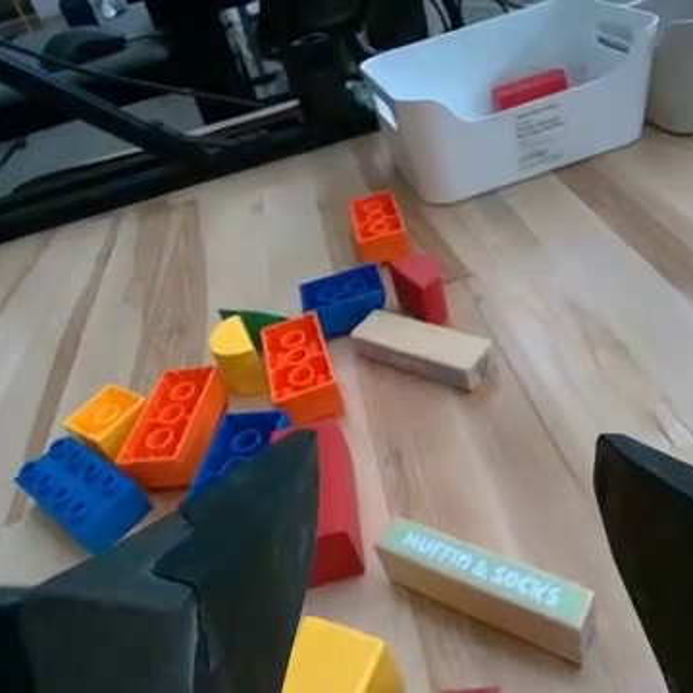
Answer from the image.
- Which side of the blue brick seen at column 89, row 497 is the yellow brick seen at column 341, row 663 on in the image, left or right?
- right
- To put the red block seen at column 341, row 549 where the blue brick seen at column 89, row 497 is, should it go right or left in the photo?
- left
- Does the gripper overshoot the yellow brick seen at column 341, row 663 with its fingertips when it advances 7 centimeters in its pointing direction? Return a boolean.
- true
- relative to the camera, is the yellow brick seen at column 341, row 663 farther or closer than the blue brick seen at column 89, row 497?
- closer
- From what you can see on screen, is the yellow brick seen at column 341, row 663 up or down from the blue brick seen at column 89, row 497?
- down
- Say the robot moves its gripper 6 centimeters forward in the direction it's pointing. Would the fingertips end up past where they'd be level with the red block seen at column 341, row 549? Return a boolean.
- false
